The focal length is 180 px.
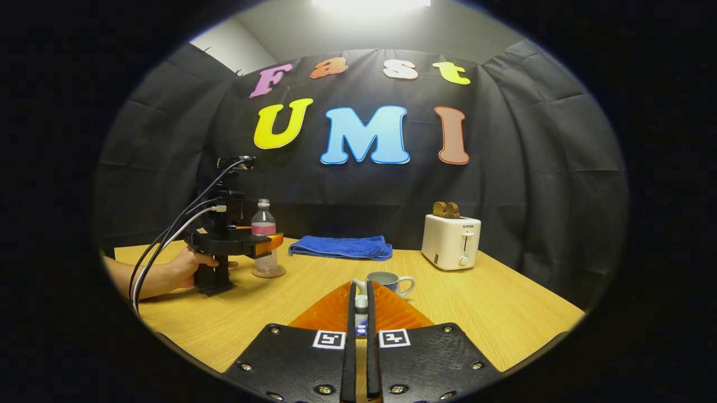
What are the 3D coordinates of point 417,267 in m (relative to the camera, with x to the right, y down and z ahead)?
(0.176, 0.213, 0.498)

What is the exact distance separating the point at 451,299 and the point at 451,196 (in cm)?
49.2

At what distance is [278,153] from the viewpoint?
0.713 m

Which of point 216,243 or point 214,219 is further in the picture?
point 214,219

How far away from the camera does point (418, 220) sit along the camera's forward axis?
0.679m

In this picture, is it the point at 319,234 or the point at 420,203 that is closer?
the point at 420,203

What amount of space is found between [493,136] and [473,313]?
2.700 feet

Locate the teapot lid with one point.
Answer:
(361,304)

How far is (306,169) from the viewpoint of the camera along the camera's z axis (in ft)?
2.323

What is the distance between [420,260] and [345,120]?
2.292ft

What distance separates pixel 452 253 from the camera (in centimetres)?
43.0

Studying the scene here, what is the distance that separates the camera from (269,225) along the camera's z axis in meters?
0.371

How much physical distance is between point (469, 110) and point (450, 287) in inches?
33.60

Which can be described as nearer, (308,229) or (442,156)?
(442,156)

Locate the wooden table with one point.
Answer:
(504,313)

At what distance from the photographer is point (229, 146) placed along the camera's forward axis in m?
0.713

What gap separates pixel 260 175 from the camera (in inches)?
28.70

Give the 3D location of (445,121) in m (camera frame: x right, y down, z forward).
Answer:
(0.377, -0.422, 0.642)

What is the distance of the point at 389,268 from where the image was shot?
1.611ft

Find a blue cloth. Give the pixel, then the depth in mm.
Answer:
(339,245), 620 mm

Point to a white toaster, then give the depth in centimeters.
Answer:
(451, 240), 43.3 centimeters
